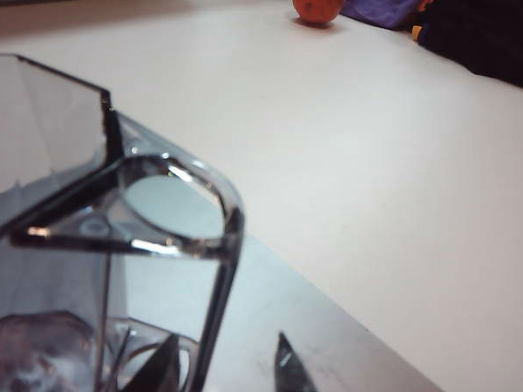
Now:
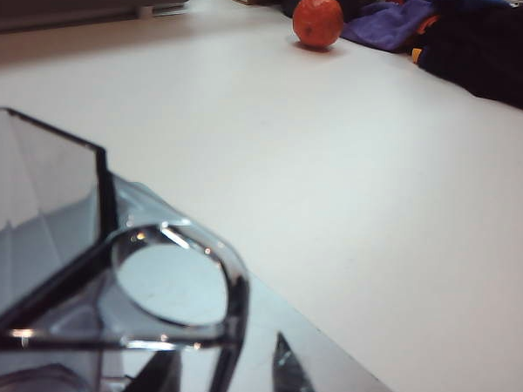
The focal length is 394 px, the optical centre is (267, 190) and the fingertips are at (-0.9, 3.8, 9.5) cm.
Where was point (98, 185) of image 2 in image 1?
[103, 120]
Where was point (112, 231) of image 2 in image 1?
[119, 157]
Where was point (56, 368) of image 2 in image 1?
[65, 314]
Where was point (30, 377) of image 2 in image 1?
[41, 321]
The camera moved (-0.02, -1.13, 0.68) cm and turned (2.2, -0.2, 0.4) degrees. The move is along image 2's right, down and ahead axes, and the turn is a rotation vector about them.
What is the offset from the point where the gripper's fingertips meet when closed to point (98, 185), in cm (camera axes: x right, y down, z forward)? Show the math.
In image 1: (103, 120)
Lens distortion: small
With the camera's turn undone = (103, 120) rotated by (-2.2, 0.2, -0.4) degrees = (105, 137)
Parallax in y = 137 − 185 = -48 px
Pixels from centre = 137 − 190 = -53 px
Depth = (focal length × move down − pixels from centre × move ahead) / parallax = (394 × (-1.13) − (-53) × 0.68) / (-48) = (-445.22 − (-36.04)) / (-48) = -409.18 / (-48) = 8.5 cm
Right of the camera = (x − centre x) × depth / focal length = (98 − 267) × 8.5 / 394 = -3.6 cm
Down from the camera = (y − centre y) × depth / focal length = (185 − 190) × 8.5 / 394 = -0.1 cm
Offset = (right, down, depth) − fingertips = (-3.6, -0.1, 8.5) − (-0.9, 3.8, 9.5) = (-2.7, -3.9, -1.0) cm
Would closing now pinch that exact spot? no
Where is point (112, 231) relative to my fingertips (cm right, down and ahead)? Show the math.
In image 1: (119, 157)
Lens distortion: small
With the camera's turn undone = (119, 157) rotated by (-2.2, 0.2, -0.4) degrees = (121, 173)
Parallax in y = 173 − 231 = -58 px
Pixels from centre = 173 − 190 = -17 px
Depth = (focal length × move down − pixels from centre × move ahead) / parallax = (394 × (-1.13) − (-17) × 0.68) / (-58) = (-445.22 − (-11.56)) / (-58) = -433.66 / (-58) = 7.5 cm
Right of the camera = (x − centre x) × depth / focal length = (112 − 267) × 7.5 / 394 = -3.0 cm
Down from the camera = (y − centre y) × depth / focal length = (231 − 190) × 7.5 / 394 = 0.8 cm
Offset = (right, down, depth) − fingertips = (-3.0, 0.8, 7.5) − (-0.9, 3.8, 9.5) = (-2.1, -3.0, -2.0) cm
Would closing now pinch that exact spot? no
